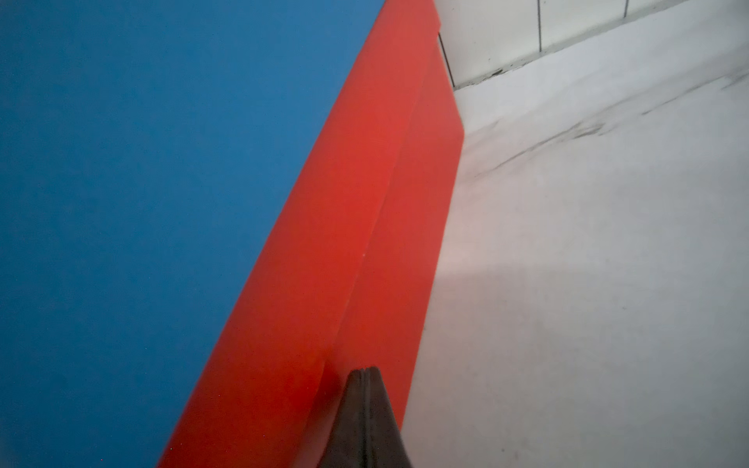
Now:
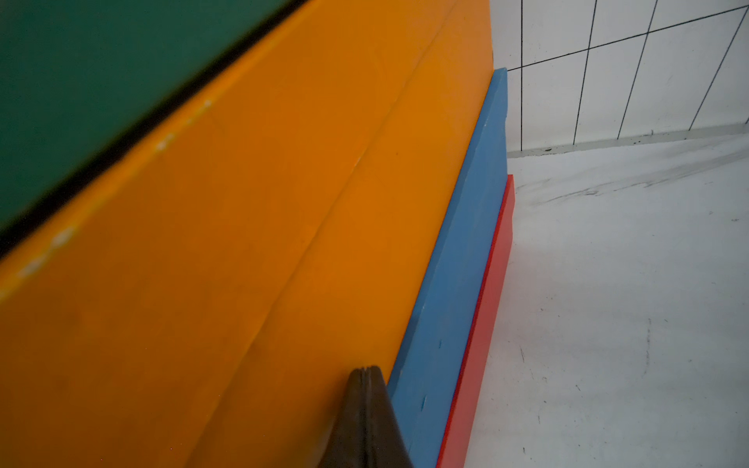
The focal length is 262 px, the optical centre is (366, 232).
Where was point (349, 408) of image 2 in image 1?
on the gripper
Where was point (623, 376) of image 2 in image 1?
out of view
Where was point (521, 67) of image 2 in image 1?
out of view
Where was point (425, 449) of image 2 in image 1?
out of view
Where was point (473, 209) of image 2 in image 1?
out of view
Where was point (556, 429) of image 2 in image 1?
out of view
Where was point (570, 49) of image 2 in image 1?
out of view
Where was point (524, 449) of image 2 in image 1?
out of view
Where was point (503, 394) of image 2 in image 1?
out of view
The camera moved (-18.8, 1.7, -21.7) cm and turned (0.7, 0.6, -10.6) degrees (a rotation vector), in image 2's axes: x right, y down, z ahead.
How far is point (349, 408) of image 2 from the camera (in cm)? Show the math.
In image 1: it moves with the camera, so can't triangulate
Estimated depth ≈ 7.3 cm
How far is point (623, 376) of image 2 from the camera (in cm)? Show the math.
In image 1: out of view, so can't triangulate
Estimated depth ≈ 26.0 cm
